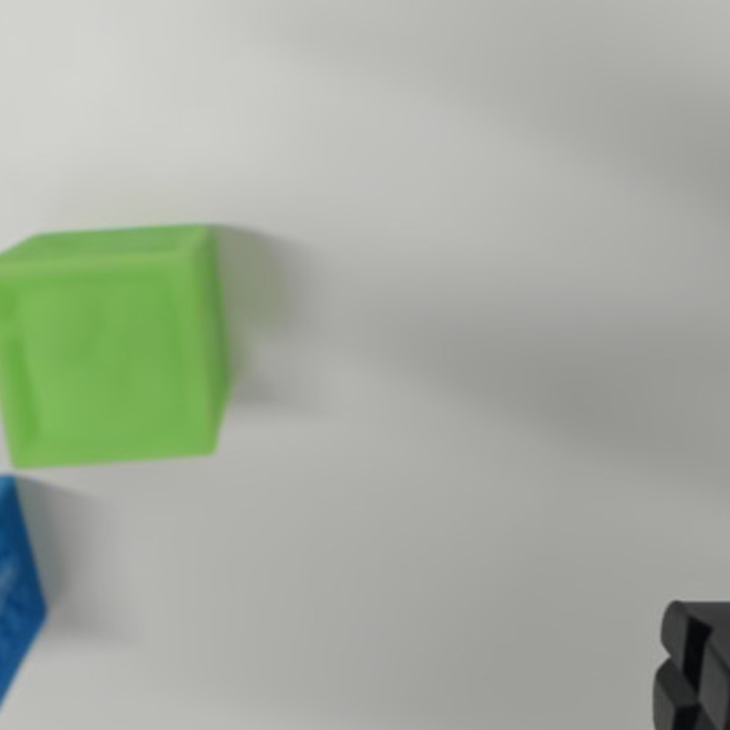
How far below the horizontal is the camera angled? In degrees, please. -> 75°.
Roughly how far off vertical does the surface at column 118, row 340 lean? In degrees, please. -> 89°.
